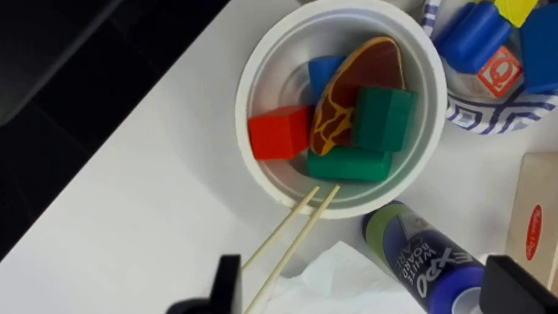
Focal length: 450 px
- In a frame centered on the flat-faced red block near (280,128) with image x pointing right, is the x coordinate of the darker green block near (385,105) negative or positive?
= positive
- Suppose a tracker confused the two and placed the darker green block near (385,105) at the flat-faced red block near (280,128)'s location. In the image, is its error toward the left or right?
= left
